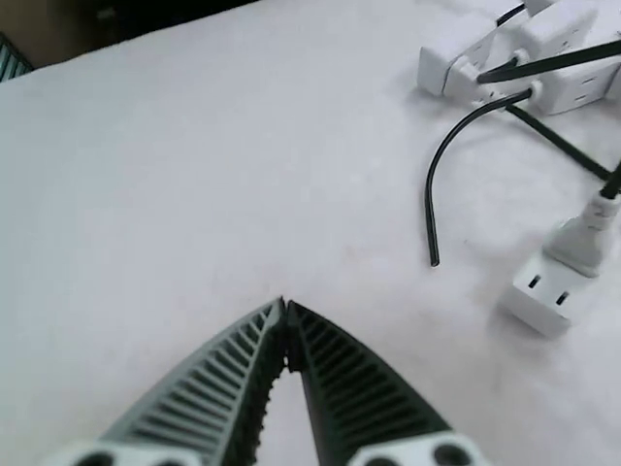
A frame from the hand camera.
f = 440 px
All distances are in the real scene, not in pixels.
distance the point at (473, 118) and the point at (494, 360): 131 millimetres
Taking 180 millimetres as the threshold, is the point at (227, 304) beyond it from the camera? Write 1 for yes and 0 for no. 1
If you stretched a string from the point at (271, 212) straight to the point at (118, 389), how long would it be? 118 millimetres
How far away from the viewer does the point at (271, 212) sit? 251 millimetres
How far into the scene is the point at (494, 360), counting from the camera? 185 millimetres
